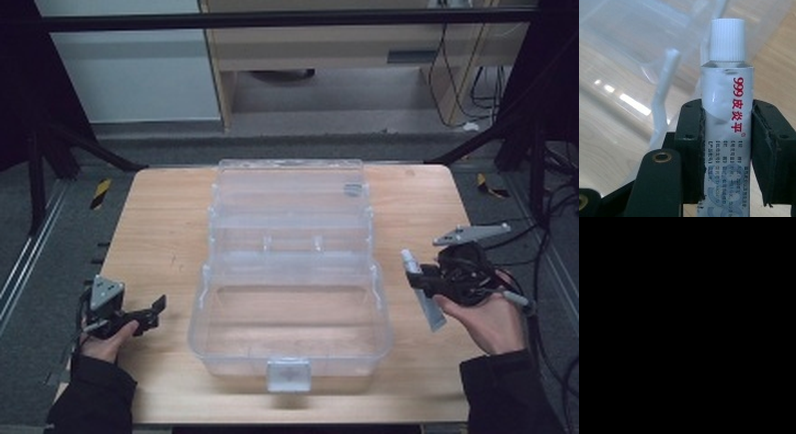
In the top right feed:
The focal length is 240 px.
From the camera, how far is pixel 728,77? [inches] 3.4 in
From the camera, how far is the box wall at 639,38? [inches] 13.1 in
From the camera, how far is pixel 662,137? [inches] 10.7 in
